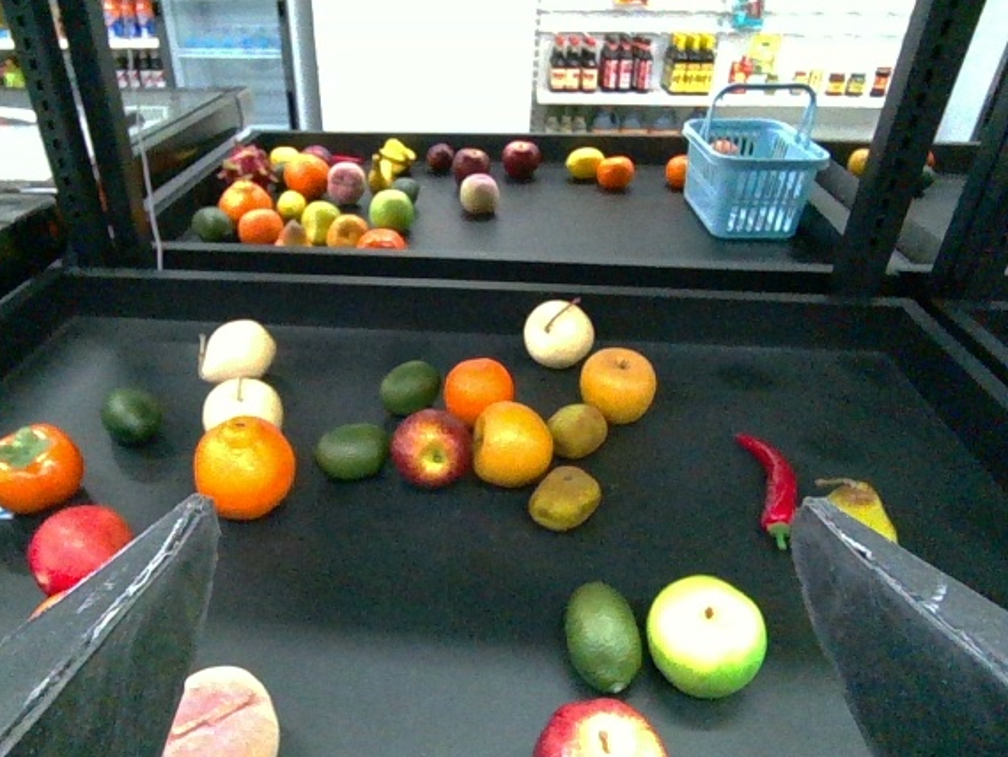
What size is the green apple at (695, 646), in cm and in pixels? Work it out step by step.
Real size ≈ 8.7 cm
Edges: (665, 678), (746, 596)
Size in the image = √((746 − 665)² + (678 − 596)²) = 115 px
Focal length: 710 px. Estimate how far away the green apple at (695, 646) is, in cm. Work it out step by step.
Distance = focal length × real size / size in the image = 710 × 8.7 / 115 = 53.7 cm
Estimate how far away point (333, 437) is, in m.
0.750
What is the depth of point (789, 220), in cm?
140.5
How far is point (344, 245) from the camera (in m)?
1.286
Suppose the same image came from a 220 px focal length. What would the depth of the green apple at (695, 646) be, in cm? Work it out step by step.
Distance = focal length × real size / size in the image = 220 × 8.7 / 115 = 16.6 cm
